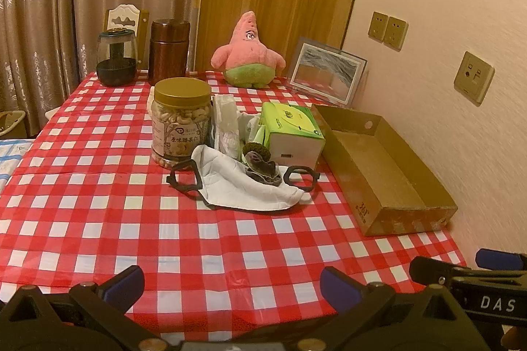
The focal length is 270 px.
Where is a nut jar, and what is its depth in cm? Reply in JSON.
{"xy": [180, 107], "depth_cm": 38.9}
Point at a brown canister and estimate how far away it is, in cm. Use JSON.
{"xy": [170, 34], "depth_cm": 61.5}
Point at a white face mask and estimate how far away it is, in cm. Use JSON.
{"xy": [222, 181], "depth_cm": 44.0}
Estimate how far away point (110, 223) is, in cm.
36.0
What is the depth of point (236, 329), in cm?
28.0
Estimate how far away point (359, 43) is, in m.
0.712
